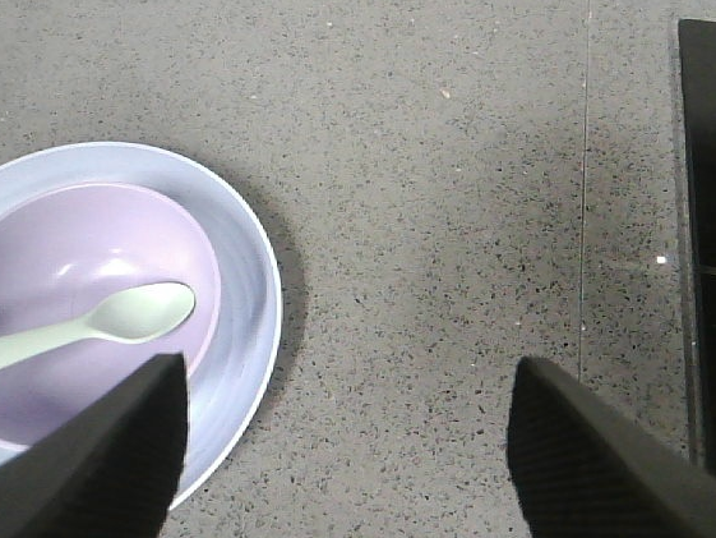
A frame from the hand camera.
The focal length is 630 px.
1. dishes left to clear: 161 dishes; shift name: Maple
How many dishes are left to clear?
161 dishes
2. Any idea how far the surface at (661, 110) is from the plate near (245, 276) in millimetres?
287 millimetres.
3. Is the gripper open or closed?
The gripper is open, with its two fingers spread wide apart.
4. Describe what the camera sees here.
A pale blue plate sits on a speckled grey surface at the left, with a light purple bowl on it and a pale green spoon inside the bowl. Two dark gripper fingers reach in from the bottom, and a black object or recess runs along the right edge.
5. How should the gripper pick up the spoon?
Pinch it gently by the handle.
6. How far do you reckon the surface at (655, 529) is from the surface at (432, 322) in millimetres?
282 millimetres.
